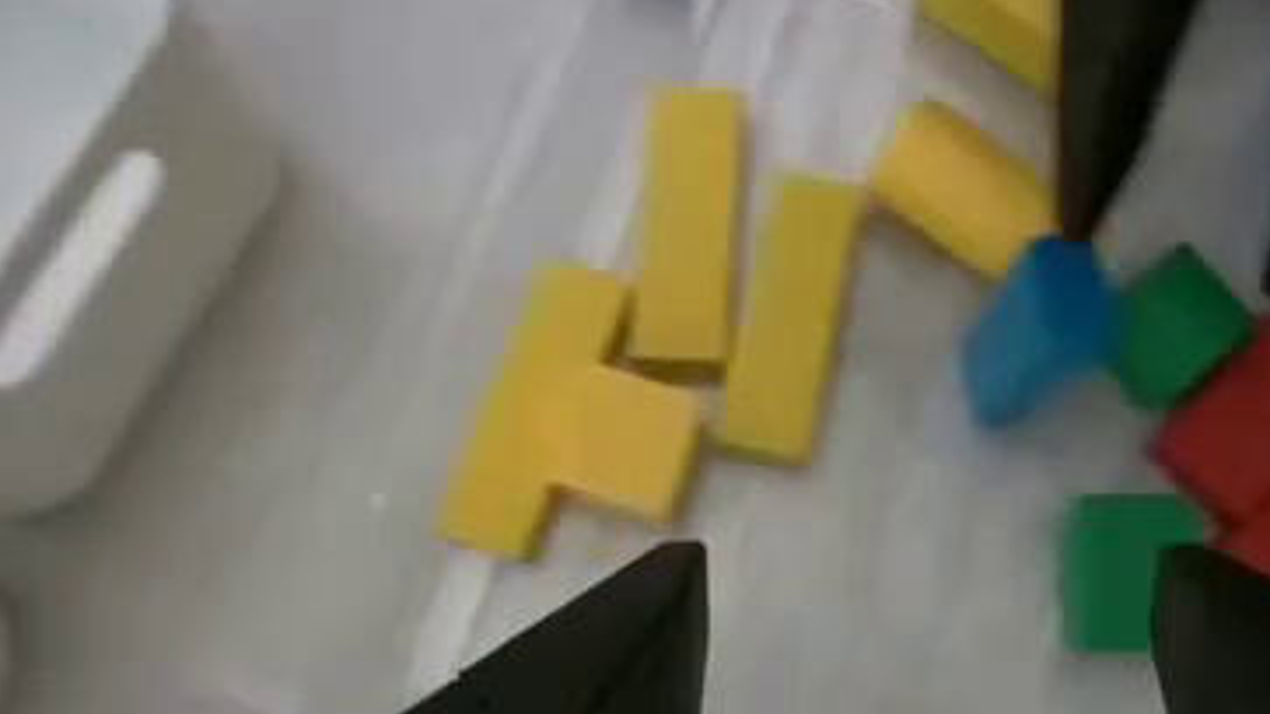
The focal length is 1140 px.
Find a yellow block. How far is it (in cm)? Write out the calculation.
Location: (683, 330)
Edge pixels: (631, 228), (739, 235)
Size in the image = sqrt((739 - 631)^2 + (235 - 228)^2) = 108 px
Actual size ≈ 2.8 cm
Distance = focal length * actual size / size in the image = 1140 * 2.8 / 108 = 29.6 cm
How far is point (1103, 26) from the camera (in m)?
0.19
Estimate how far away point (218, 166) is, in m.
0.27
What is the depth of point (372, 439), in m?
0.29
